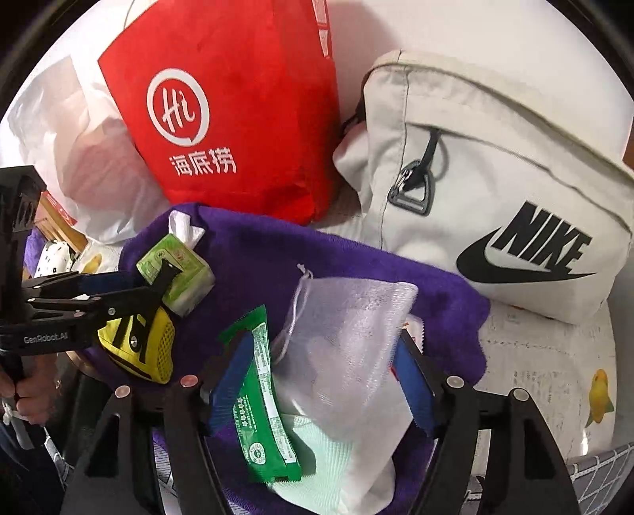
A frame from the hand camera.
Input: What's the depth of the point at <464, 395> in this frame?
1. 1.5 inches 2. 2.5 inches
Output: 2. 2.5 inches
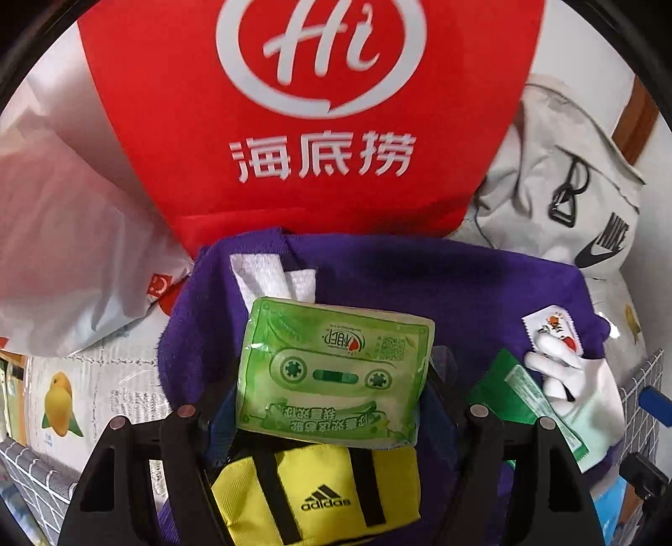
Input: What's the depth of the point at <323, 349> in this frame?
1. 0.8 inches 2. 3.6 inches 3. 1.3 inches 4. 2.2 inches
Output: 2. 3.6 inches
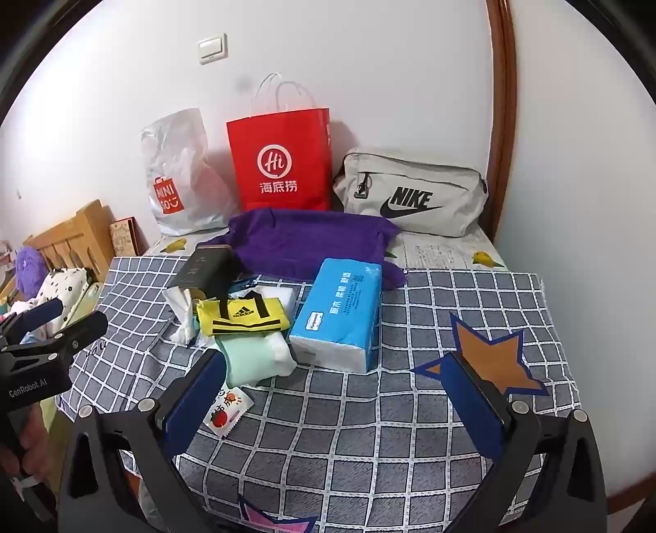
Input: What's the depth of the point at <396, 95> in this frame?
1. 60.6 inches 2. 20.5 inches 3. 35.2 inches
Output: 2. 20.5 inches
